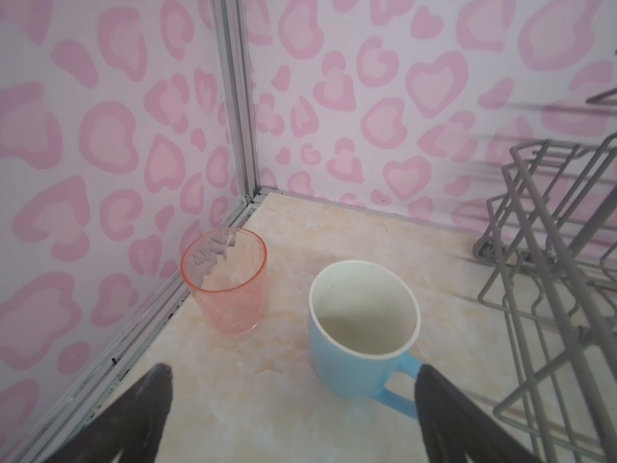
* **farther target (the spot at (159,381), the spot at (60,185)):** The spot at (60,185)
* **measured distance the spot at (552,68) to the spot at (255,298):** 42.0 cm
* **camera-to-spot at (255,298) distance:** 25.2 cm
